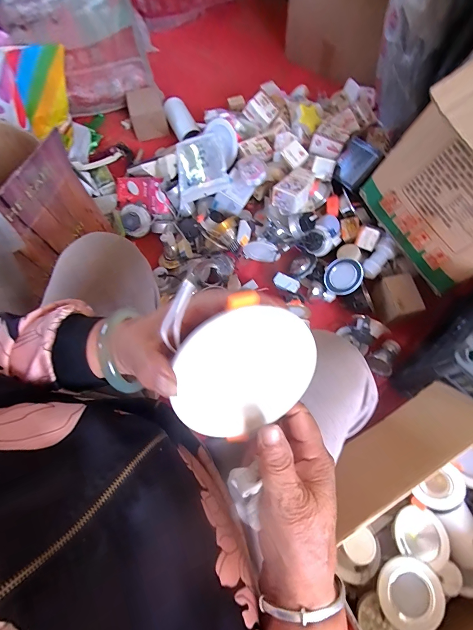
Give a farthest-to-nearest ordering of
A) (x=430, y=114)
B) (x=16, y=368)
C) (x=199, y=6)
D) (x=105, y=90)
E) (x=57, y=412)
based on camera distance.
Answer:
(x=199, y=6) → (x=105, y=90) → (x=430, y=114) → (x=16, y=368) → (x=57, y=412)

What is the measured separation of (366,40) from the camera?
101.9 centimetres

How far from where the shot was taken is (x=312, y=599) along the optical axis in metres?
0.208

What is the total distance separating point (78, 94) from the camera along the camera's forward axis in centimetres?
107.5

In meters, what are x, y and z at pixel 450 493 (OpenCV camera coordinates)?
(0.381, 0.318, 0.573)

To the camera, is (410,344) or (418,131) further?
(410,344)

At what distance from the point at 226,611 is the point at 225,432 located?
10.4 centimetres

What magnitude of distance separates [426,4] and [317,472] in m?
1.003

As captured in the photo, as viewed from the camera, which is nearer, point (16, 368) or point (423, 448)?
point (16, 368)

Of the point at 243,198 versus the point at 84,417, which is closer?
the point at 84,417

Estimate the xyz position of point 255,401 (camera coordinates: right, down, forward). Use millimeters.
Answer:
(14, 63, 235)

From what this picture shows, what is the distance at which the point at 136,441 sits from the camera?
24.6 cm

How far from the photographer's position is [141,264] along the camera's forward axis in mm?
473

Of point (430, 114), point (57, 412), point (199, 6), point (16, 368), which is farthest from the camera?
point (199, 6)

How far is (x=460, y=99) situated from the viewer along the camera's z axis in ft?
1.567

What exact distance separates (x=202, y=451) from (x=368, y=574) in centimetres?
45.5

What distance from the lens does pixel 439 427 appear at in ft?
1.793

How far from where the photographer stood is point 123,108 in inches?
44.41

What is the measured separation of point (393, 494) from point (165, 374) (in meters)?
0.483

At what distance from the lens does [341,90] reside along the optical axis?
1.034 metres

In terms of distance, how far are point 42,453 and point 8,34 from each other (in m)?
1.515

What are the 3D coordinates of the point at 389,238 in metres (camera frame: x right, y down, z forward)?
(0.394, -0.197, 0.828)

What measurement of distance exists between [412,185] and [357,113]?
0.437 m
